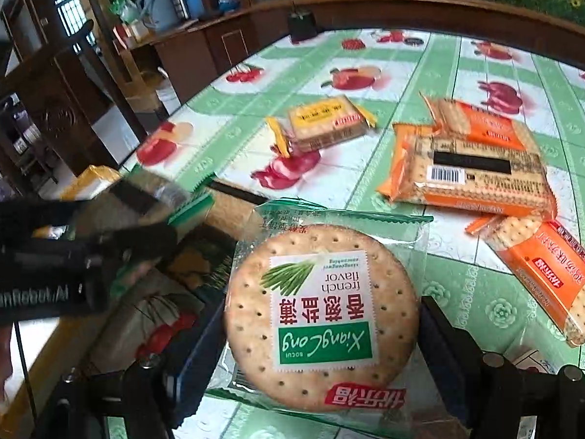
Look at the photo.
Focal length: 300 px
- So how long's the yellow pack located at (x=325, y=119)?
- From one end to the other, the yellow pack located at (x=325, y=119) is roughly 9.6cm.
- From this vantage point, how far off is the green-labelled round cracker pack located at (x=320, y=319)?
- The depth of the green-labelled round cracker pack located at (x=320, y=319) is 10.0cm.
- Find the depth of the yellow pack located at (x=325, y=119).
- The distance between the lens and the yellow pack located at (x=325, y=119) is 28.3cm.
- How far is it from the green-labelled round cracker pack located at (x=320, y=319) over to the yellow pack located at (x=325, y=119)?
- Straight-line distance, the green-labelled round cracker pack located at (x=320, y=319) to the yellow pack located at (x=325, y=119): 22.5cm.
